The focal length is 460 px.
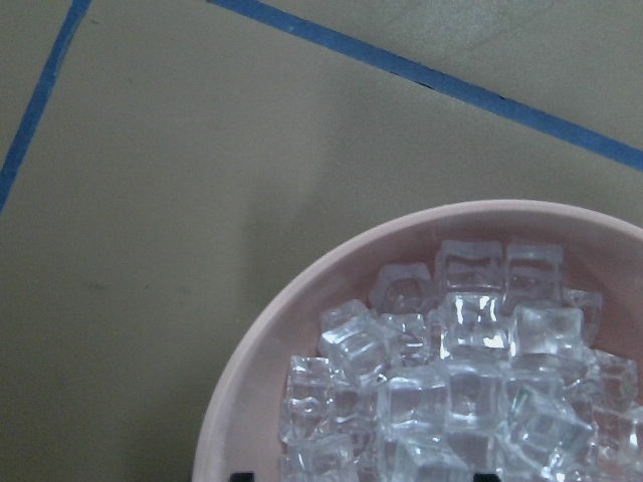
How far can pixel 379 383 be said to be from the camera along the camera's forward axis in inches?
7.45

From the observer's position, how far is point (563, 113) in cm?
24.4

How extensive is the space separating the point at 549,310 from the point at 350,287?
7.8 centimetres

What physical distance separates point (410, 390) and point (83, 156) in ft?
0.683

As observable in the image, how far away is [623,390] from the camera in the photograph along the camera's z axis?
19.7 centimetres

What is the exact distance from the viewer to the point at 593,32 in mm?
244

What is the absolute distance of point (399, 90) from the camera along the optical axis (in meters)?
0.247

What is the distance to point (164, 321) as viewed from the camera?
0.252 metres

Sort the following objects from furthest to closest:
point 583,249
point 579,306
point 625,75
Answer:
point 625,75 → point 579,306 → point 583,249

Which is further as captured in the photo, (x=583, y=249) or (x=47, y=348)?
(x=47, y=348)

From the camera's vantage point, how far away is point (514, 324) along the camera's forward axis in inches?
7.17

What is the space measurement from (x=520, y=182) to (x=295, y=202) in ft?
0.391

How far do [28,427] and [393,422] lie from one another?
204mm

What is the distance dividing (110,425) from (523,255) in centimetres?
22.8

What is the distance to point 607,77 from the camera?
0.243 metres

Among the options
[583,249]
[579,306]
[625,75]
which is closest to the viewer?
[583,249]

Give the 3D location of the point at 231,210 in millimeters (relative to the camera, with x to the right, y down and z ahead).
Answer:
(-49, -16, 251)

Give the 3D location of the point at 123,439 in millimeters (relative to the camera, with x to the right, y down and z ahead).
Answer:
(-109, 109, 252)

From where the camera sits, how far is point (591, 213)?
0.147 meters

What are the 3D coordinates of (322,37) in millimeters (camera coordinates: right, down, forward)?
(0, -108, 249)

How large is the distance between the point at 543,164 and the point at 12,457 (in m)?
0.329

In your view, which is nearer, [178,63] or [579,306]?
[579,306]

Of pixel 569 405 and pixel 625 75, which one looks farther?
pixel 625 75
